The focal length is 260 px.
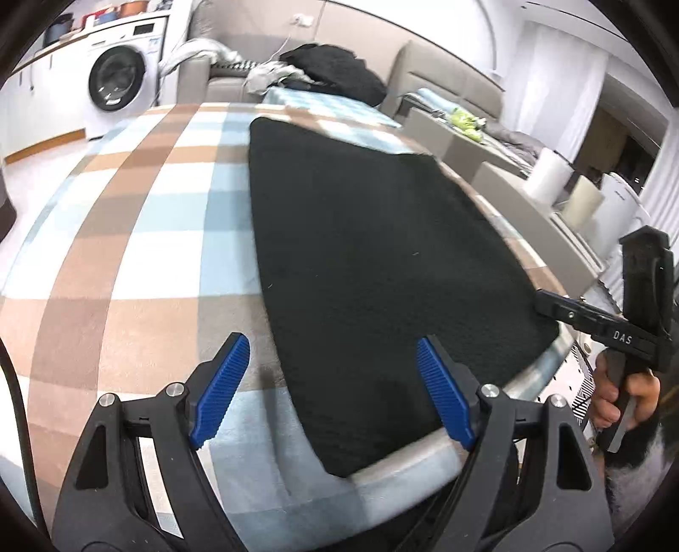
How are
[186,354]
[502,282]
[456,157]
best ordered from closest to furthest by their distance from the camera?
[186,354], [502,282], [456,157]

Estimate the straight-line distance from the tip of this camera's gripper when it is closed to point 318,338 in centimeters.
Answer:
3.6

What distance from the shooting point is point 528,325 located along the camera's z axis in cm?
20.3

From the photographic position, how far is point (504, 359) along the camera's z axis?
175 mm

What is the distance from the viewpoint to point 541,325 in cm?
20.4

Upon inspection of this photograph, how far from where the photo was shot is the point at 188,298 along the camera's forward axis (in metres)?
0.16

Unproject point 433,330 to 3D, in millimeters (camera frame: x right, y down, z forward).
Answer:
(79, 46, 187)

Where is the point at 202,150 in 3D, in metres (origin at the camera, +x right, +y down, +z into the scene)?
(-0.183, -0.169, 0.316)

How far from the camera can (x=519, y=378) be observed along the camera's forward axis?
0.18m

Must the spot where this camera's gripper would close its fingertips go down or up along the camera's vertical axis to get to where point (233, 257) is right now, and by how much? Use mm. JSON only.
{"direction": "up", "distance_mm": 45}

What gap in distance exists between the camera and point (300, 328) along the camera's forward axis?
16.7 cm

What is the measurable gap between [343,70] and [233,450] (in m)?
2.19

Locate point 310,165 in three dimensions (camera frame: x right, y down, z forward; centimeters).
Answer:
(-2.5, -13.5, 32.3)

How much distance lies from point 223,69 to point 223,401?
2066 millimetres

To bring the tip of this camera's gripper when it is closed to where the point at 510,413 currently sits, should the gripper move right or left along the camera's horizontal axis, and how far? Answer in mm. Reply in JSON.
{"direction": "right", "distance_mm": 56}

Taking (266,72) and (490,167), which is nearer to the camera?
(490,167)

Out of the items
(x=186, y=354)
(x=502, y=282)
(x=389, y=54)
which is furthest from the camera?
(x=389, y=54)

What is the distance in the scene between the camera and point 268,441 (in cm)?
11.7

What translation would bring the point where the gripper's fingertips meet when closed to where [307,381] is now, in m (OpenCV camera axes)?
(-0.013, 0.031, 0.013)

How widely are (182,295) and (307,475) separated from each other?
5.56 inches

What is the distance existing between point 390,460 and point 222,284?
0.539ft

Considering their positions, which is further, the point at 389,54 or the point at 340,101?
the point at 389,54

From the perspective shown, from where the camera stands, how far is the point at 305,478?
0.11 meters

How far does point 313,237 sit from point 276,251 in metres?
0.04

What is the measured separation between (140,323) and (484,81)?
168.71 inches

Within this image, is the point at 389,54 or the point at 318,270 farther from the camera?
the point at 389,54

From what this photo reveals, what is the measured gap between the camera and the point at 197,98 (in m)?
1.35
